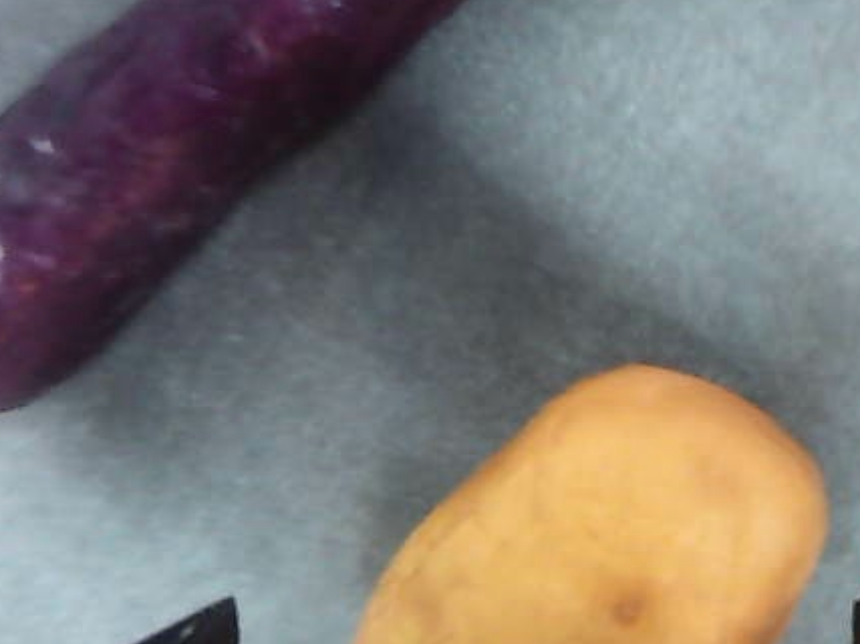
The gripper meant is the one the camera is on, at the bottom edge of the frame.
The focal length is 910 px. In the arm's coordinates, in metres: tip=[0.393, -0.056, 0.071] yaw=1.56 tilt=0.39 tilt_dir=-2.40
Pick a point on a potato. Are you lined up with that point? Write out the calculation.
Potato: pixel (595, 604)
Spot straight below the gripper: (548, 625)
Gap right in the image: about 0.007 m
Gap up in the image: about 0.003 m
Image right, in the arm's axes = (cos(yaw), sin(yaw)) = (cos(1.56), sin(1.56)) = (0.011, 1.000)
Image up, in the arm's axes = (-sin(yaw), cos(yaw)) = (-1.000, 0.011)
Move = gap right * image right + gap up * image up = 0.007 * (0.011, 1.000) + 0.003 * (-1.000, 0.011) = (-0.003, 0.007) m
New position = tip + move = (0.393, -0.056) + (-0.003, 0.007) = (0.390, -0.049) m
Distance to move = sqrt((-0.003)^2 + 0.007^2) = 0.008 m
Lined up (within 0.02 m)? 0.008 < 0.02, so yes
